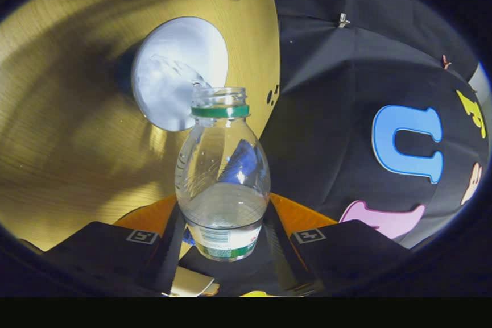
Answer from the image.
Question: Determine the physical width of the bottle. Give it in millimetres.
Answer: The true width of the bottle is 56 mm.

